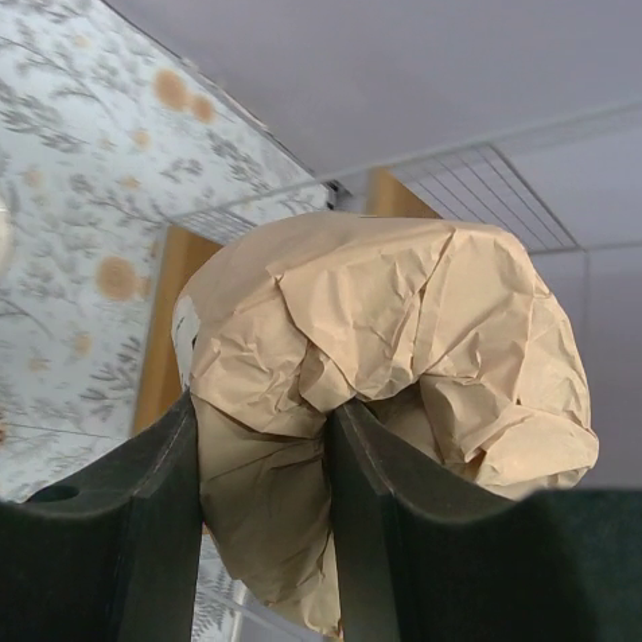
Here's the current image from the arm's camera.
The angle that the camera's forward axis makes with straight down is 51°.
